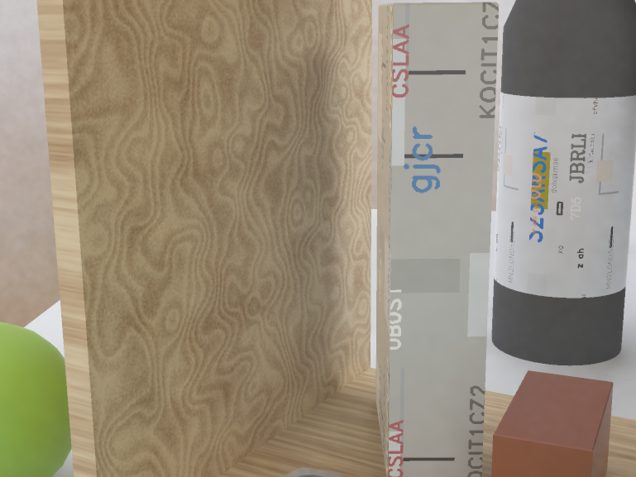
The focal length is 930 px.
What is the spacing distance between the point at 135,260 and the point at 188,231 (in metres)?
0.030

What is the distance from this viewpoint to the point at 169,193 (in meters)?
0.329

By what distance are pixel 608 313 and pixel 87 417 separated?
32.4 cm

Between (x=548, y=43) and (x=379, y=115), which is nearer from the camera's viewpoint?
(x=379, y=115)

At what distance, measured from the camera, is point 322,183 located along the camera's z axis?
42.3 cm

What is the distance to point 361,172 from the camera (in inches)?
17.94

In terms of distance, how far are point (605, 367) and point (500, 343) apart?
61mm

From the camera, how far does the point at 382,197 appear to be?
385mm

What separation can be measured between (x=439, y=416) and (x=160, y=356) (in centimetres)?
10.8

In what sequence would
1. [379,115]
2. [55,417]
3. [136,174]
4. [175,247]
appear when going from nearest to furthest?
[136,174]
[175,247]
[55,417]
[379,115]

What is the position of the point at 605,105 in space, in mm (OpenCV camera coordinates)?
(152, -70, 493)

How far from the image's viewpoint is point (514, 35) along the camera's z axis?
0.507 m

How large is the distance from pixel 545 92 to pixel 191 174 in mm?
236

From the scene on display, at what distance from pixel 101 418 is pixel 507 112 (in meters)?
0.304

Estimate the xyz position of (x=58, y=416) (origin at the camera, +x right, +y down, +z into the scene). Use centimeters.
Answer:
(-10.2, 7.0, 36.7)

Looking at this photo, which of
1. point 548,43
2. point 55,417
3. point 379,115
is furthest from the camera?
point 548,43

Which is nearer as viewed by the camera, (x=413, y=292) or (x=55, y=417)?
(x=413, y=292)

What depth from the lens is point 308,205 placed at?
1.359 feet

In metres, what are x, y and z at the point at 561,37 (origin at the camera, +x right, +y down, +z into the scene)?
(0.127, -0.105, 0.486)

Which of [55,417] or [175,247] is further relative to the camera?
[55,417]

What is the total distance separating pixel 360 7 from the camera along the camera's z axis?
43.6 cm

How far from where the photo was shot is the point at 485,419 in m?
0.426

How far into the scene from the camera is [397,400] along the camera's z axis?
13.92 inches
